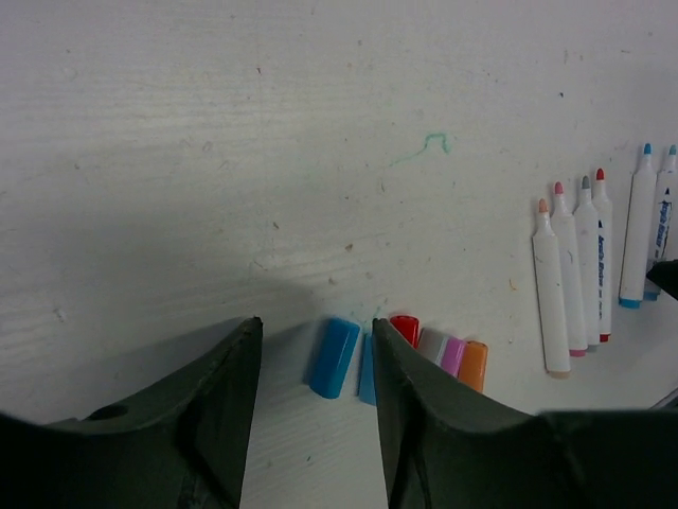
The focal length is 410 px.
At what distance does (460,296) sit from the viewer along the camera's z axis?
0.680ft

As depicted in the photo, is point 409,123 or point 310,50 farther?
point 409,123

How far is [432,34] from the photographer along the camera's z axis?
0.178 metres

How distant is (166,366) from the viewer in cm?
14.0

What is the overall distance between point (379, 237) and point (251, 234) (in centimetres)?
5.6

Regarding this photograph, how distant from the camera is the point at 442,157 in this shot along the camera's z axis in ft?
0.623

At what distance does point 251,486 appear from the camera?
162mm

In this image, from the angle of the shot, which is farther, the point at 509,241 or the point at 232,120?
the point at 509,241

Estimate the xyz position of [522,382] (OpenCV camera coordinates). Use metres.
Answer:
(0.105, 0.074, 0.244)

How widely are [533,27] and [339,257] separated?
0.525 feet

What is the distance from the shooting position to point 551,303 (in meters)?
0.237

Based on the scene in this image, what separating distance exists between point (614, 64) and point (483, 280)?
166mm

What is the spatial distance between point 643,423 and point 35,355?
0.477 feet

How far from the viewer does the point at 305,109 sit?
0.502 ft

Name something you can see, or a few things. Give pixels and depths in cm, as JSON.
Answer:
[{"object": "worktop", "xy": [212, 127], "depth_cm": 13.7}, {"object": "blue cap", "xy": [335, 356], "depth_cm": 16.6}]

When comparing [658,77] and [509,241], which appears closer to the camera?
[509,241]

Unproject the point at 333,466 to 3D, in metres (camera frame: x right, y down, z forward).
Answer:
(-0.006, 0.091, 0.181)

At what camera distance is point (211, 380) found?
0.294 ft
